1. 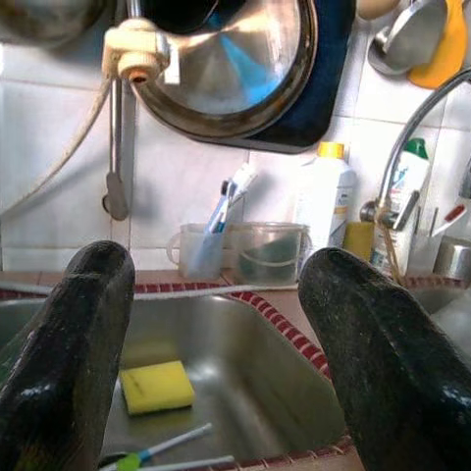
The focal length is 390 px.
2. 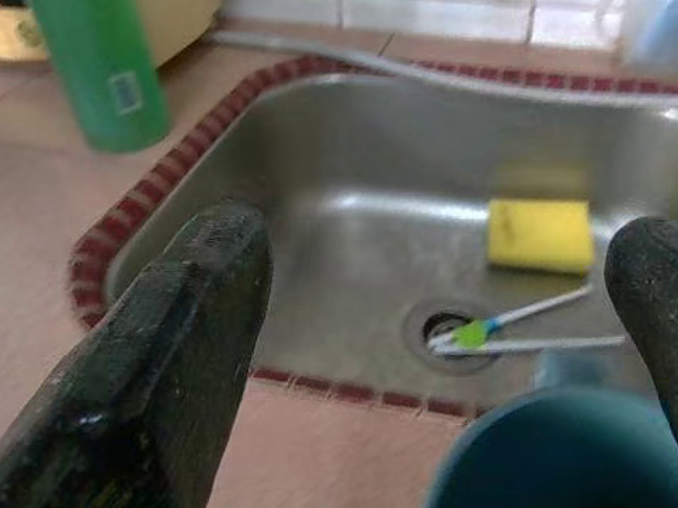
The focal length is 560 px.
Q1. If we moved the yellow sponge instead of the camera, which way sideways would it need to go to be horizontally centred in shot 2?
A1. Left.

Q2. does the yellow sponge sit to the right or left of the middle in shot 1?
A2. Left.

